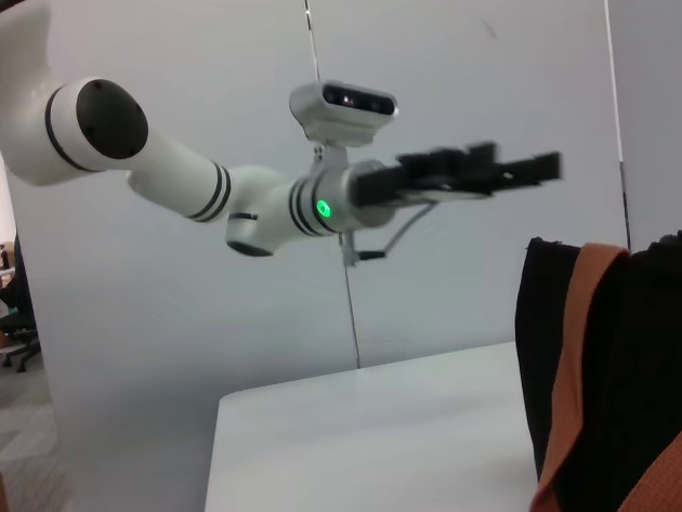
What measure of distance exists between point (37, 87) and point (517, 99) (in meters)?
0.616

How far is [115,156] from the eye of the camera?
0.482 m

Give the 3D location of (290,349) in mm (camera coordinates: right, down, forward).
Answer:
(-67, 124, 873)

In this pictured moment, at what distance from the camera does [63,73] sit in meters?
0.792

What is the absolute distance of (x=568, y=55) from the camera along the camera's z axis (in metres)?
0.879

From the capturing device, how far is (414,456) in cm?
59.5

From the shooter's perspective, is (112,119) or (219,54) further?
(219,54)

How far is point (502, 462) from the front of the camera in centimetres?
56.2

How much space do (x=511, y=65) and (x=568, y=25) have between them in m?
0.093

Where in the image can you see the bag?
(635, 365)

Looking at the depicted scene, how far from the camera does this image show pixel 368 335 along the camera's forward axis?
88.9cm

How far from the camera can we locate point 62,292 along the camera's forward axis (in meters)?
0.821

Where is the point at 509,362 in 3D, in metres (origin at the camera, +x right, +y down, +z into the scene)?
(0.216, 0.136, 0.839)

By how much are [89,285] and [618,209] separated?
0.714 metres

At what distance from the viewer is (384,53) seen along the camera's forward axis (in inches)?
33.32

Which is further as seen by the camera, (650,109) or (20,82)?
(650,109)

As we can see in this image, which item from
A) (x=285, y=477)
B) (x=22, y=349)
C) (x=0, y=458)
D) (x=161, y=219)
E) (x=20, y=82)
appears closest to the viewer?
(x=20, y=82)

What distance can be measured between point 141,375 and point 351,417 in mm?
297
